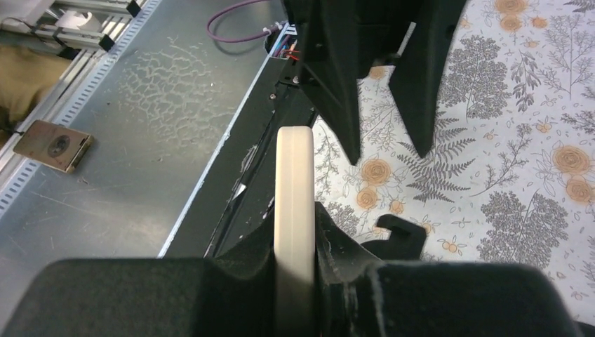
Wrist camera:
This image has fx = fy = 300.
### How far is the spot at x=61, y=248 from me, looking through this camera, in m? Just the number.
0.48

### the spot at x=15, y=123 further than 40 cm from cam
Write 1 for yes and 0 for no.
1

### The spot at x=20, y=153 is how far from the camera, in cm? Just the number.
57

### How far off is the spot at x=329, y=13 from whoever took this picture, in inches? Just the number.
7

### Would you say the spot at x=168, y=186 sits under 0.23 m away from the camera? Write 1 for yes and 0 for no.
0

